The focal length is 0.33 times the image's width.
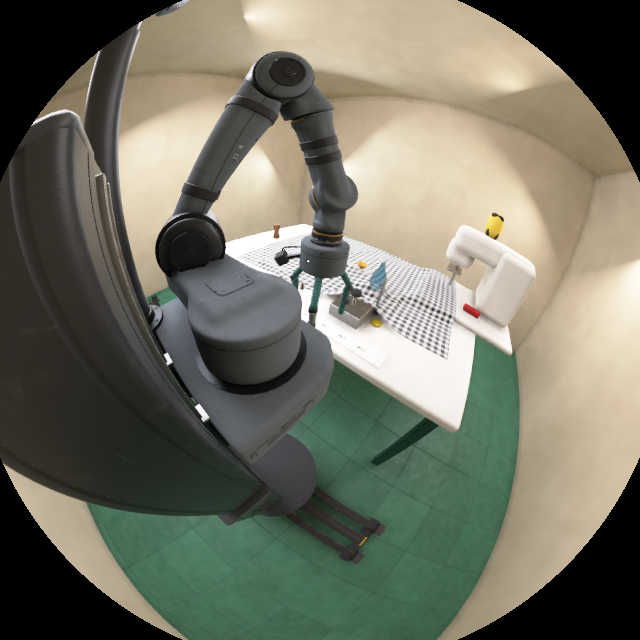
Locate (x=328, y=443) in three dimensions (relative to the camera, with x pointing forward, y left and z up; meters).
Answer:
(1.113, -0.051, -0.743)

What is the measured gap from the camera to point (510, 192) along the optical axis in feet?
4.251

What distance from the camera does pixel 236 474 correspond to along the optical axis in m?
0.150

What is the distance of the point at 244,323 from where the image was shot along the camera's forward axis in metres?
0.191

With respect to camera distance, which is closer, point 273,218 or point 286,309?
point 286,309

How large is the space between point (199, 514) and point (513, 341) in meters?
3.270

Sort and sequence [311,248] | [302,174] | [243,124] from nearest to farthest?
[243,124] < [311,248] < [302,174]

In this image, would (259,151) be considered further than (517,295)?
Yes

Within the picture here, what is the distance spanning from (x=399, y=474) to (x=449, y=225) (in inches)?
99.66

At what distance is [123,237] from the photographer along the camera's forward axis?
17.2 cm

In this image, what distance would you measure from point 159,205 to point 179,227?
230.9 centimetres

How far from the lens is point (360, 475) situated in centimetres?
96.4

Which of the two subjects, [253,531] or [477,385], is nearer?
[253,531]

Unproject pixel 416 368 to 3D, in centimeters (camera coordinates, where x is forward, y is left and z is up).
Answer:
(68.7, -34.7, -17.4)

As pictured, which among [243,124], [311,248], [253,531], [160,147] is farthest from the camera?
[160,147]

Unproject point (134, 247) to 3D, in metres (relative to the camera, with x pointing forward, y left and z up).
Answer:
(1.532, 1.989, 0.777)

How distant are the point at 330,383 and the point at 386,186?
2.442m

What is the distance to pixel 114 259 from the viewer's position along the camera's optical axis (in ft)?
0.215

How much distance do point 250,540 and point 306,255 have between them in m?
1.296

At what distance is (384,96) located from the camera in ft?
4.878

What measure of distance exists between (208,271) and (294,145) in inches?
131.98

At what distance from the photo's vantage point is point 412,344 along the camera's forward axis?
0.782 m

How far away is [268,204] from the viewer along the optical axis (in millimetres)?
2729
